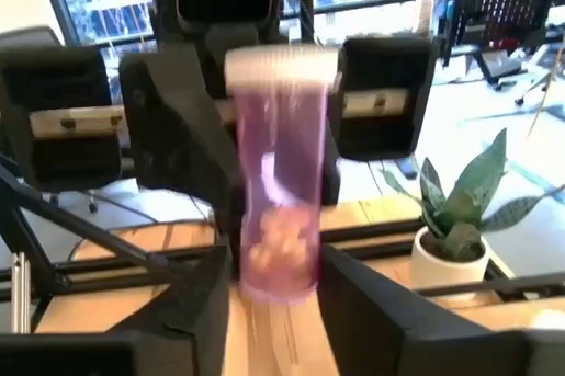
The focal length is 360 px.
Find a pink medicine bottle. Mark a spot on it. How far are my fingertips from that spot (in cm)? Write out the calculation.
Where the fingertips would meet: at (277, 258), depth ≈ 10.9 cm
Pink medicine bottle: at (281, 76), depth ≈ 8.2 cm
Ahead = object depth - fingertip depth = 8.2 - 10.9 = -2.7 cm
Right of the fingertips ≈ -0.2 cm
Down from the fingertips ≈ -4.7 cm
Distance = √(ahead² + right² + down²) = √((-2.7)² + (-0.2)² + (-4.7)²) = 5.4 cm
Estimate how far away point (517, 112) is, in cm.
294.3
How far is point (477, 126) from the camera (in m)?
2.852
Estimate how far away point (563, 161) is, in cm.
226.5
